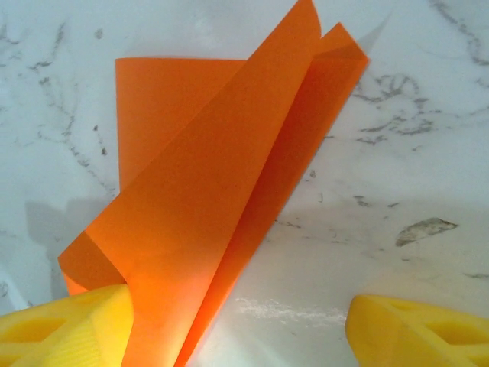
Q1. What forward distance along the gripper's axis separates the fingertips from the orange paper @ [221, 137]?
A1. 12 mm

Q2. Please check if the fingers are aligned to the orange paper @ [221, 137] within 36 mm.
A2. no

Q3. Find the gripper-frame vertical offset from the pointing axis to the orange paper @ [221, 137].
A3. 49 mm up

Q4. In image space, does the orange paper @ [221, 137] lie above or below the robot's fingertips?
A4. above

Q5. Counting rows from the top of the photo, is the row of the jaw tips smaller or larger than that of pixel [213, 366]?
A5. smaller

